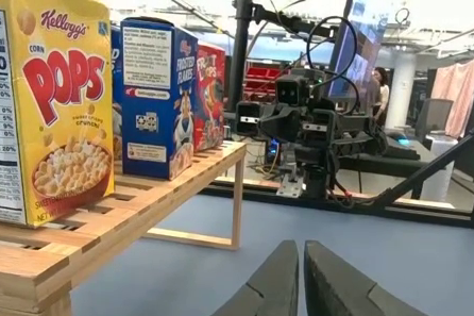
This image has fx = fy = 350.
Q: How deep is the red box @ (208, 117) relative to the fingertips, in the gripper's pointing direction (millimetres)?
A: Only counting the approach direction, the red box @ (208, 117) is forward of the fingertip plane by 296 millimetres.
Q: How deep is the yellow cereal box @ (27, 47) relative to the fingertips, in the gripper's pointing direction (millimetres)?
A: Only counting the approach direction, the yellow cereal box @ (27, 47) is forward of the fingertip plane by 71 millimetres.
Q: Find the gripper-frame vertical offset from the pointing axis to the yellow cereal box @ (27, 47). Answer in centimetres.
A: The up/down move of the end effector in its own frame that lines it up with the yellow cereal box @ (27, 47) is 6.5 centimetres up.
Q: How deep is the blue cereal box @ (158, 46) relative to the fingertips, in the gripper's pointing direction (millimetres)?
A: Only counting the approach direction, the blue cereal box @ (158, 46) is forward of the fingertip plane by 179 millimetres.
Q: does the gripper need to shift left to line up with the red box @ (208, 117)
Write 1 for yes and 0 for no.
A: 1
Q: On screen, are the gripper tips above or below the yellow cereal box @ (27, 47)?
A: The gripper tips appear below the yellow cereal box @ (27, 47) in the photo.
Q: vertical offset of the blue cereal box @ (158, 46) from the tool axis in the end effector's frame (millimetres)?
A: The gripper's vertical error to the blue cereal box @ (158, 46), expressed in its own frame, is 72 millimetres up.
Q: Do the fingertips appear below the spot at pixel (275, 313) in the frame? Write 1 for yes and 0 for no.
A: 0.
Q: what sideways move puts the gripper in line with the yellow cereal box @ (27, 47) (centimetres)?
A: In the left-right direction, the yellow cereal box @ (27, 47) is displaced from the claw by 12.1 centimetres to the left.
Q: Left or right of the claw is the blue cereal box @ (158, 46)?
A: From the hand's current position, the blue cereal box @ (158, 46) is to the left.
